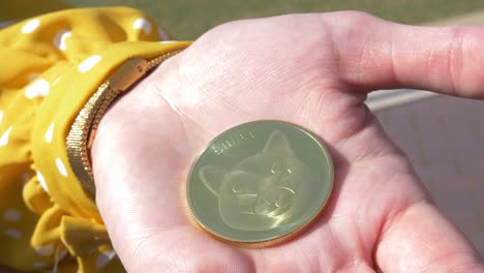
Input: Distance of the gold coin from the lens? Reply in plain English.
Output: It's roughly 28.7 cm from the lens.
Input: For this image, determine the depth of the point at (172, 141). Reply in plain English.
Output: About 30.3 cm.
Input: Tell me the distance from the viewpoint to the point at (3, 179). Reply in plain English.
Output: Close to 32.4 cm.
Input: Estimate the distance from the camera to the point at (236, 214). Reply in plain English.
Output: Roughly 28.1 cm from the viewpoint.
